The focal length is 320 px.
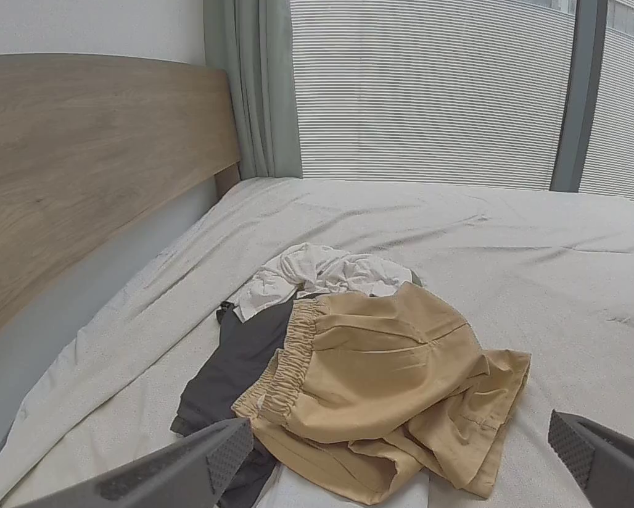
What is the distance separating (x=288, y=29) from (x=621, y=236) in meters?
1.463

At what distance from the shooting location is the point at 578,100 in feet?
3.608

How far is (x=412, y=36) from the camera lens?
119.7cm

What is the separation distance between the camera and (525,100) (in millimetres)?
1223

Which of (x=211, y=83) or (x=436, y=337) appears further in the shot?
(x=211, y=83)

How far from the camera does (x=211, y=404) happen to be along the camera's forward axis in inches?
13.61

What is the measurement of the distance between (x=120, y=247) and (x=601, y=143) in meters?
1.959

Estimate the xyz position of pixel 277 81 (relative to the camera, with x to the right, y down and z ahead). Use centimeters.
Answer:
(-18.2, -68.8, 122.1)

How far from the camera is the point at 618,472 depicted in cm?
4.1

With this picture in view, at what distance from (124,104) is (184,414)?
72.2 cm

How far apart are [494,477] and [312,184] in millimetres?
1185

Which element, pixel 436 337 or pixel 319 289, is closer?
pixel 436 337

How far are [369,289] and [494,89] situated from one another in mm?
1277

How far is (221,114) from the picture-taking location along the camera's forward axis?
47.83 inches

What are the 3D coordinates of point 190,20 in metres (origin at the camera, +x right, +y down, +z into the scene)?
(-0.515, -0.859, 1.040)

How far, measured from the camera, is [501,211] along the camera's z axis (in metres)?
0.988

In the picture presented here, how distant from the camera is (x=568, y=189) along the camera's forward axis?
125.0 cm

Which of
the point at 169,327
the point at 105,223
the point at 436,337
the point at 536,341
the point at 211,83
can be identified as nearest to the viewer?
the point at 436,337

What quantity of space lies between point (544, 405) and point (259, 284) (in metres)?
0.481

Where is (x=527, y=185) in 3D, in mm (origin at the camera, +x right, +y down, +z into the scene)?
(1065, -367, 1389)

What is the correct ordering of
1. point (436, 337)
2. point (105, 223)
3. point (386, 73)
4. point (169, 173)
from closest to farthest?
point (436, 337)
point (105, 223)
point (169, 173)
point (386, 73)

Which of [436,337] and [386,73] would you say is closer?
[436,337]

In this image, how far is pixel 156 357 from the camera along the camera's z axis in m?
0.477
